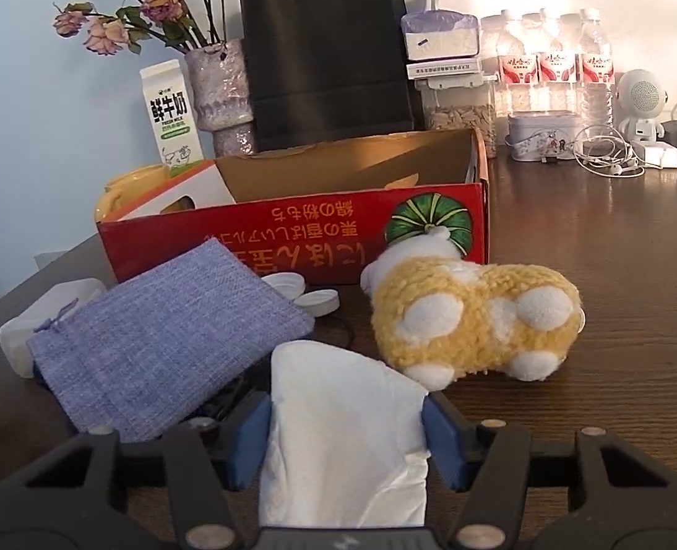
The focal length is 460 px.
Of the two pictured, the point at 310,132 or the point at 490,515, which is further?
the point at 310,132

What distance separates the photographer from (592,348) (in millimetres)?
223

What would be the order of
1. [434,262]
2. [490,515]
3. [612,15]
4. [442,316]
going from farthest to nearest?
[612,15] → [434,262] → [442,316] → [490,515]

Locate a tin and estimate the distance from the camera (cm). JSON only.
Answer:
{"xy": [542, 132], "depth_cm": 56.8}

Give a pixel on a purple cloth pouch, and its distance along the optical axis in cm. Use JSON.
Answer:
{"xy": [168, 343], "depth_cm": 22.5}

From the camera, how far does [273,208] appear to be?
319 millimetres

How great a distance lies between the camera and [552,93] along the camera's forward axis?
615mm

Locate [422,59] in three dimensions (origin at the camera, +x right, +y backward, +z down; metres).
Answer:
(0.113, -0.573, -0.295)

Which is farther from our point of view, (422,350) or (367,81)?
(367,81)

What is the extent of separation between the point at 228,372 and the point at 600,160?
1.797 feet

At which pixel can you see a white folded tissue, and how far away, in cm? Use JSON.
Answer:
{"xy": [347, 442], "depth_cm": 12.2}

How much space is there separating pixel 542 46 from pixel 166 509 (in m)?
0.742

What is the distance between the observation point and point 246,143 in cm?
76.3

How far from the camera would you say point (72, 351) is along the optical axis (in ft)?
0.697

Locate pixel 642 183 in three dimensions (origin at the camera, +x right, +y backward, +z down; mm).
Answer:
(357, -451, -112)

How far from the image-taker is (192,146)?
0.732 metres

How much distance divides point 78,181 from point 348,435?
1.199 meters

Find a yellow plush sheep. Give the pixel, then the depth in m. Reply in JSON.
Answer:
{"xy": [477, 324], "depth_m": 0.198}

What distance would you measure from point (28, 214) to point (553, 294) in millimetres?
1476

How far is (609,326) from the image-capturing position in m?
0.236

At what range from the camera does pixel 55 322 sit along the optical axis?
22.6 centimetres
